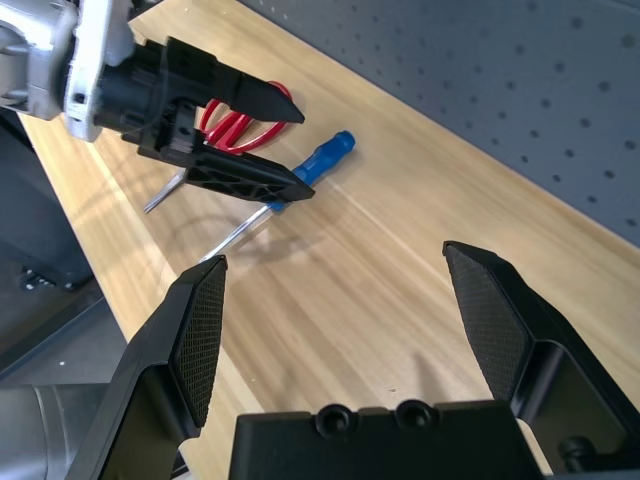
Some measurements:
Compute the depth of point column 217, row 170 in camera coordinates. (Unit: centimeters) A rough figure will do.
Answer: Its depth is about 23 centimeters.
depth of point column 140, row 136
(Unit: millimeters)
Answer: I'd estimate 218 millimeters.
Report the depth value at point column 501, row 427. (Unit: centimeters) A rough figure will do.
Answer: About 6 centimeters from the camera.
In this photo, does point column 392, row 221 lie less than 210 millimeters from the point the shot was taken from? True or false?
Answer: False.
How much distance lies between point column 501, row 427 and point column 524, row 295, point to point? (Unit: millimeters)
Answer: Straight line: 40 millimeters.
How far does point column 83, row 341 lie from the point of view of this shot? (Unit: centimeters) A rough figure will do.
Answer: 104 centimeters or so.
